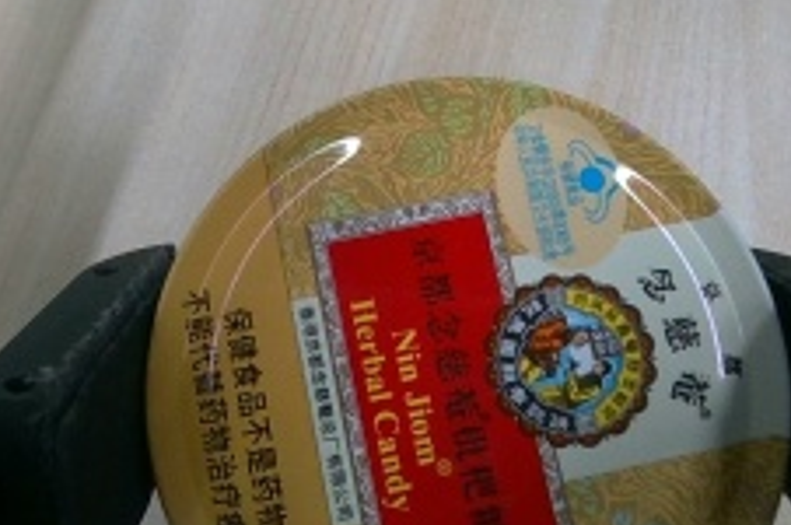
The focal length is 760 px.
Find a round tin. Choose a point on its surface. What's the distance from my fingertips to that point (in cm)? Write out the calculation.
Where the fingertips would meet: pixel (450, 295), depth ~ 11.4 cm
Round tin: pixel (470, 365), depth ~ 7.7 cm
Ahead = object depth - fingertip depth = 7.7 - 11.4 = -3.7 cm
Right of the fingertips ~ -0.1 cm
Down from the fingertips ~ 0.5 cm
Straight-line distance = sqrt(ahead**2 + right**2 + down**2) = sqrt((-3.7)**2 + (-0.1)**2 + 0.5**2) = 3.7 cm
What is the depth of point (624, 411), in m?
0.077
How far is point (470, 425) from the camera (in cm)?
7.7
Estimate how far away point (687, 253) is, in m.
0.079
